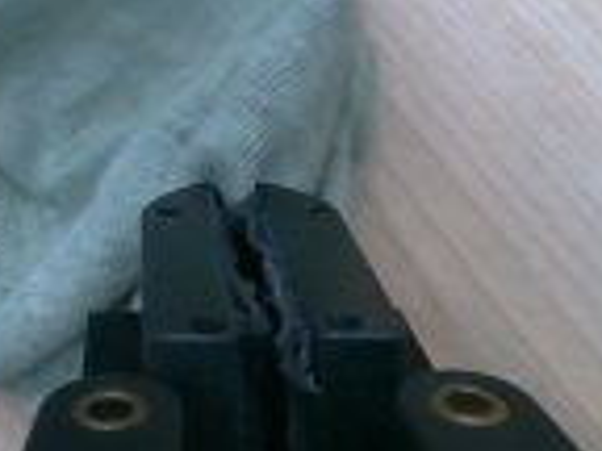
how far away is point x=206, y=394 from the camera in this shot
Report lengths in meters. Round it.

It's roughly 0.07 meters from the lens.

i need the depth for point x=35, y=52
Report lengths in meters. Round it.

0.10 meters, roughly.

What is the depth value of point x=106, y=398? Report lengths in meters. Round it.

Its depth is about 0.06 meters.

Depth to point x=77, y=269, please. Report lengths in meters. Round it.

0.09 meters from the camera.

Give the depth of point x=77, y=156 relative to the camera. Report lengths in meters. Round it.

It's about 0.10 meters away.

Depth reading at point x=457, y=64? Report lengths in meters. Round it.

About 0.14 meters.

